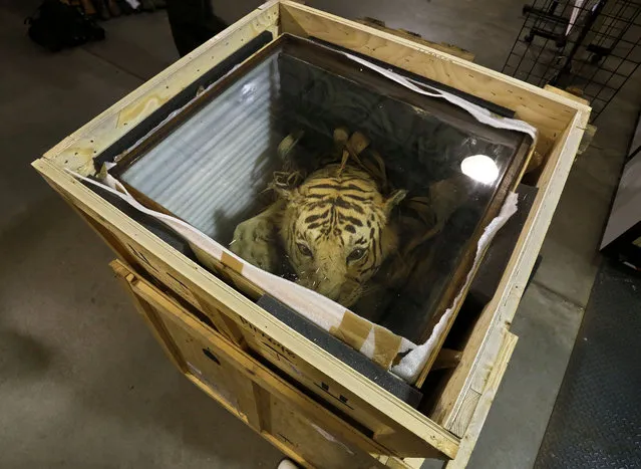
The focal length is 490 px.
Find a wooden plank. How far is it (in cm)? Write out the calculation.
Position in the image: (247, 309)
Edges: (33, 165), (454, 451)
Size in pixels = sqrt((454 - 33)^2 + (451 - 165)^2) = 509 px
Physical size: about 87.8 cm
Distance = focal length * physical size / size in pixels = 490 * 87.8 / 509 = 84.5 cm
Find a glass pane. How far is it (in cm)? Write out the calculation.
Position in the image: (335, 182)
Edges: (164, 131), (486, 224)
Size in pixels = sqrt((486 - 164)^2 + (224 - 131)^2) = 335 px
Physical size: about 84.9 cm
Distance = focal length * physical size / size in pixels = 490 * 84.9 / 335 = 124.2 cm
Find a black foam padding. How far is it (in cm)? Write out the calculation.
Position in the image: (424, 80)
Edges: (310, 38), (515, 114)
Size in pixels = sqrt((515 - 310)^2 + (114 - 38)^2) = 219 px
Physical size: about 55.0 cm
Distance = focal length * physical size / size in pixels = 490 * 55.0 / 219 = 123.1 cm
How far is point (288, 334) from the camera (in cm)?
81.3
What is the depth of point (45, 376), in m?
1.668
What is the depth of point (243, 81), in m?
1.262
